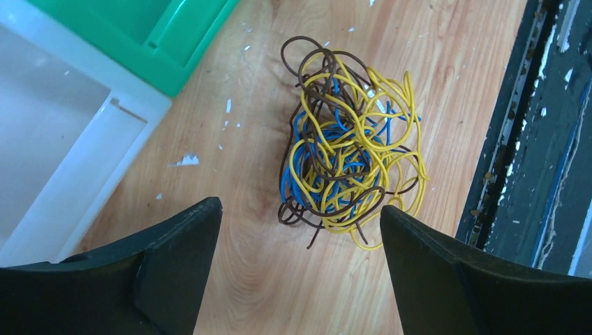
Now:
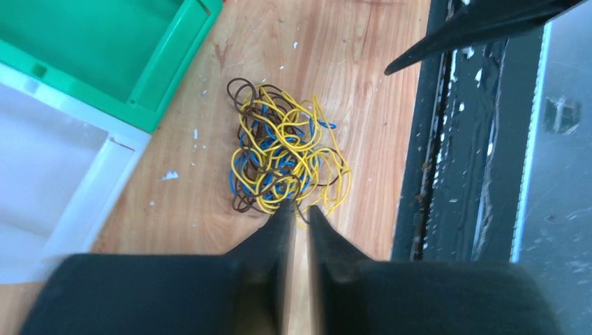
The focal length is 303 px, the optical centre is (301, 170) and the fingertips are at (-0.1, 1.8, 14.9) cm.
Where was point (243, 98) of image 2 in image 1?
[312, 67]
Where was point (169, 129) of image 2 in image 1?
[193, 94]
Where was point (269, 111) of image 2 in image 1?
[340, 90]
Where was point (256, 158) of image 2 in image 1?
[322, 156]
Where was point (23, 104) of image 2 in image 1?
out of view
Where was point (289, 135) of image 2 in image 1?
[365, 127]
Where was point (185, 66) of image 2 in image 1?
[231, 6]
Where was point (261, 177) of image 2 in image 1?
[329, 186]
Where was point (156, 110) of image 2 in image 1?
[185, 65]
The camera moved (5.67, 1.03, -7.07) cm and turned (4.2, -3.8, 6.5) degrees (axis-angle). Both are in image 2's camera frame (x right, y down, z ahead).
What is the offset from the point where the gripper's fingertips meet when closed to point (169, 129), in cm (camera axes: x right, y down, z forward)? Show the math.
Match in image 1: (193, 94)
Lens distortion: small
With the camera's turn undone = (193, 94) rotated by (-4.2, 3.8, -6.5) degrees = (210, 130)
Shift in x = 210 - 169 = 41 px
Pixels from centre = 210 - 301 = -91 px
Depth = (focal length * move right - pixels from centre * move ahead) / shift = (303 * 5.67 - (-91) * (-7.07)) / 41 = (1718.01 - 643.37) / 41 = 1074.64 / 41 = 26.2 cm
Right of the camera = (x - centre x) * depth / focal length = (169 - 301) * 26.2 / 303 = -11.4 cm
Down from the camera = (y - centre y) * depth / focal length = (129 - 170) * 26.2 / 303 = -3.5 cm
Offset = (right, down, depth) - fingertips = (-11.4, -3.5, 26.2) - (-0.1, 1.8, 14.9) = (-11.3, -5.3, 11.3) cm
If I closed now, would that point be between the fingertips? no
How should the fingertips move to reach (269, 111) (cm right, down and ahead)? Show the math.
Match in image 1: (340, 90)
Lens distortion: small
With the camera's turn undone = (340, 90) rotated by (-4.2, 3.8, -6.5) degrees = (352, 108)
Shift in x = 352 - 269 = 83 px
Pixels from centre = 352 - 301 = 51 px
Depth = (focal length * move right - pixels from centre * move ahead) / shift = (303 * 5.67 - 51 * (-7.07)) / 83 = (1718.01 - (-360.57)) / 83 = 2078.58 / 83 = 25.0 cm
Right of the camera = (x - centre x) * depth / focal length = (269 - 301) * 25.0 / 303 = -2.6 cm
Down from the camera = (y - centre y) * depth / focal length = (111 - 170) * 25.0 / 303 = -4.9 cm
Offset = (right, down, depth) - fingertips = (-2.6, -4.9, 25.0) - (-0.1, 1.8, 14.9) = (-2.5, -6.7, 10.1) cm
If I closed now, would that point be between the fingertips? no
